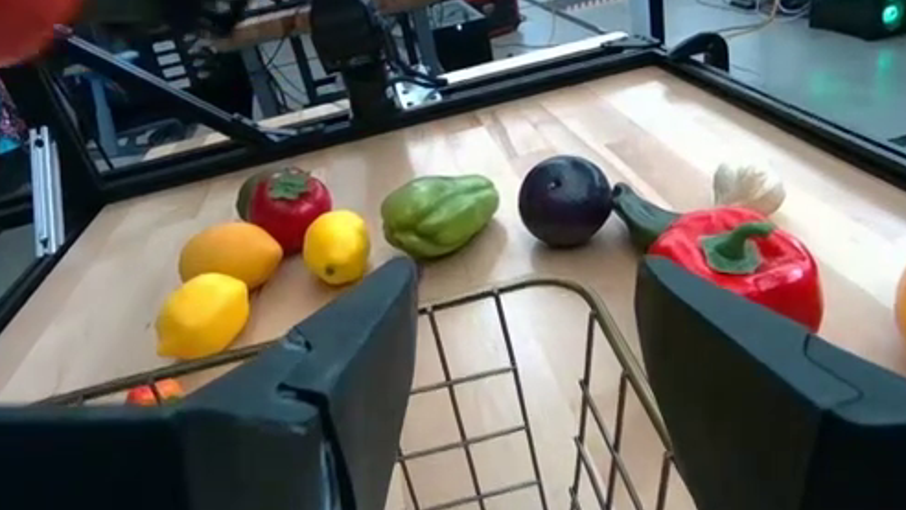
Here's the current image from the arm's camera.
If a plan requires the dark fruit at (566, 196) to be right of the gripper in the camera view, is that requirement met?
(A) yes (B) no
A
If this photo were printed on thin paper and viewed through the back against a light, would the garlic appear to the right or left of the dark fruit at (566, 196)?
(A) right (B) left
B
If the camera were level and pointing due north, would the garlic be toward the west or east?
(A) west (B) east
B
